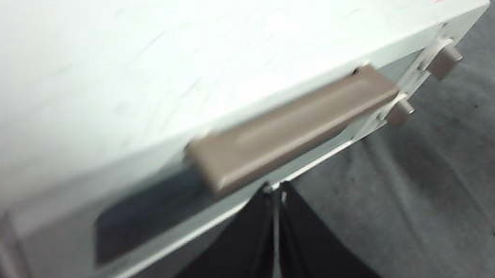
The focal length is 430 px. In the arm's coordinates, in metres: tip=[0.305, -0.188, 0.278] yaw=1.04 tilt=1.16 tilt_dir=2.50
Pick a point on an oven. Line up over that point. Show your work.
Oven: at (183, 5)
Where the gripper would land: (247, 247)
Gap right in the picture ≈ -0.044 m
Gap up in the picture ≈ 0.128 m
Picture right, in the arm's axes = (cos(yaw), sin(yaw)) = (cos(1.04), sin(1.04)) = (0.506, 0.862)
Picture up, in the arm's axes = (-sin(yaw), cos(yaw)) = (-0.862, 0.506)
Move = gap right × picture right + gap up × picture up = -0.044 × (0.506, 0.862) + 0.128 × (-0.862, 0.506) = (-0.133, 0.027) m
Target = tip + move = (0.305, -0.188) + (-0.133, 0.027) = (0.172, -0.161) m
Length of the move = √((-0.133)² + 0.027²) = 0.136 m
Lined up to begin with (within 0.02 m)? 0.136 ≥ 0.02, so no
